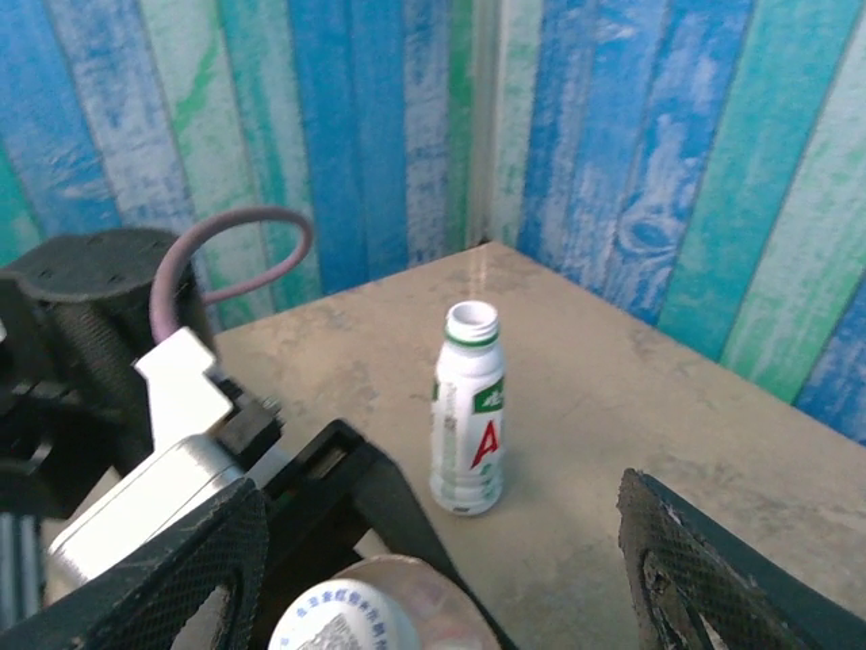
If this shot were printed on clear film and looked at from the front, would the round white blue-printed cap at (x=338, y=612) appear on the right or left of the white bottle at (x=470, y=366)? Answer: left
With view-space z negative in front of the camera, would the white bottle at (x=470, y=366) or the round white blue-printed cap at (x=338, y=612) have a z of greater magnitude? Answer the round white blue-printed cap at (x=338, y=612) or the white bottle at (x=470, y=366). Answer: the white bottle
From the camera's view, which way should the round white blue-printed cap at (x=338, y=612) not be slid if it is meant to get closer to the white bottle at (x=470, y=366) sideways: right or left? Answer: left
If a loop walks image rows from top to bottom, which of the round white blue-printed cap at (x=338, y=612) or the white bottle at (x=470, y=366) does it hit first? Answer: the white bottle
